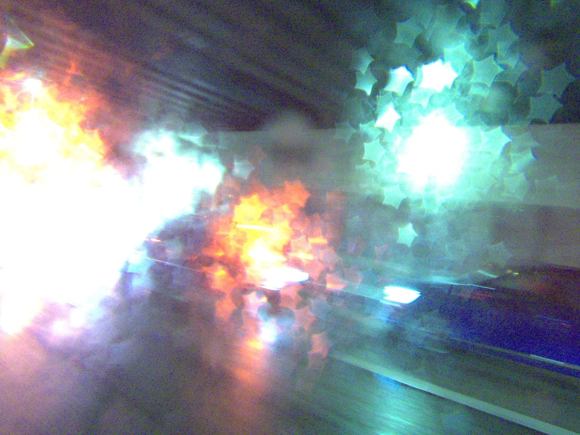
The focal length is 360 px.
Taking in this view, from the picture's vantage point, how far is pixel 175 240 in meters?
7.49

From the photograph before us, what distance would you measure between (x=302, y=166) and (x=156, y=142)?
9.54 m

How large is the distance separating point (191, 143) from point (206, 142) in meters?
1.11

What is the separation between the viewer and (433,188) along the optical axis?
10518mm

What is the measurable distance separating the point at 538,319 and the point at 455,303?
96cm

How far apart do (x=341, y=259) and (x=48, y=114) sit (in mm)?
35814

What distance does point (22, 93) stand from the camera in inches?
1353

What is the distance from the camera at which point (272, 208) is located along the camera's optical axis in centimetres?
1416

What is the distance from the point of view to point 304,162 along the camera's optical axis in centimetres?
1341

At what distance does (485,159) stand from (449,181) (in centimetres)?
109

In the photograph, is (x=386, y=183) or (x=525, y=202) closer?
(x=525, y=202)

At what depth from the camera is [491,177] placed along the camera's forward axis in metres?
9.58

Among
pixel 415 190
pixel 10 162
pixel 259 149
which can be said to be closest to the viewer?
pixel 415 190

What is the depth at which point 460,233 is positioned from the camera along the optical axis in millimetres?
9986

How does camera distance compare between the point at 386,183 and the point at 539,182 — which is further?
the point at 386,183

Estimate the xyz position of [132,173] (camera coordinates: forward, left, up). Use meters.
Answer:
(63.20, 26.83, 7.14)

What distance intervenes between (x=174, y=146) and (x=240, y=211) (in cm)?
578

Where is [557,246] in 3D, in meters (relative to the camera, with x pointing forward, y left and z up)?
(8.57, -6.70, -0.69)

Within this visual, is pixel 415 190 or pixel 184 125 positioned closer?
pixel 415 190

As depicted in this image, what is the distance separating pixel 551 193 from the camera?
872cm

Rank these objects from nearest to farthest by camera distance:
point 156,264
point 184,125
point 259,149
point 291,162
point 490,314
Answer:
point 490,314
point 156,264
point 291,162
point 259,149
point 184,125

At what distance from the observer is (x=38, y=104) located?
3522cm

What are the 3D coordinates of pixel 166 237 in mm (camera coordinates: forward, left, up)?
(7755, 2617, -413)
